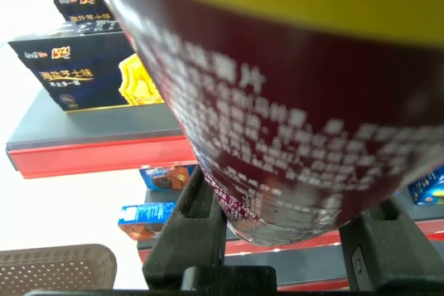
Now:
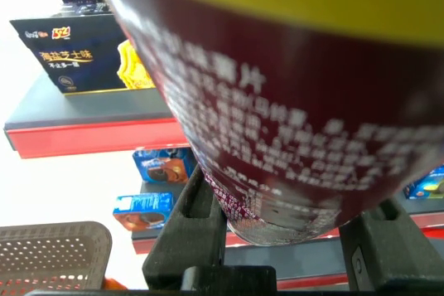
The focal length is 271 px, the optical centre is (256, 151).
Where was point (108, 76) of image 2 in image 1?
[109, 93]
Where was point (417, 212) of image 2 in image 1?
[426, 218]
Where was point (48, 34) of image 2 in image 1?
[47, 54]
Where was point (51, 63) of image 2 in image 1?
[52, 82]
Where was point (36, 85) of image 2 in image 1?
[37, 104]
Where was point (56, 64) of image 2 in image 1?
[57, 83]
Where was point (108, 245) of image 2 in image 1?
[112, 268]
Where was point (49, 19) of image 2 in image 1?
[48, 39]
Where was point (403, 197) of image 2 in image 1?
[412, 203]
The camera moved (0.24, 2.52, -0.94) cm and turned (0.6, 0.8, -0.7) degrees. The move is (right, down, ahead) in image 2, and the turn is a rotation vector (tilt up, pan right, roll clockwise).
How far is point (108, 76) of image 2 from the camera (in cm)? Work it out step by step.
Same point in image 1: (109, 93)
Lens distortion: small
Corrected for the turn = (109, 93) rotated by (-0.6, -0.8, 0.7) degrees = (105, 94)
Parallax in y = 94 - 76 = 18 px
Pixels from centre = 94 - 151 = -57 px
Depth = (focal length × move down - pixels from centre × move ahead) / parallax = (271 × 2.52 - (-57) × (-0.94)) / 18 = (682.92 - 53.58) / 18 = 629.34 / 18 = 35.0 cm
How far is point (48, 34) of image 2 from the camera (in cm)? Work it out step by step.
Same point in image 1: (47, 54)
Lens distortion: small
Corrected for the turn = (47, 54) rotated by (-0.6, -0.8, 0.7) degrees = (43, 54)
Parallax in y = 54 - 34 = 20 px
Pixels from centre = 54 - 151 = -97 px
Depth = (focal length × move down - pixels from centre × move ahead) / parallax = (271 × 2.52 - (-97) × (-0.94)) / 20 = (682.92 - 91.18) / 20 = 591.74 / 20 = 29.6 cm
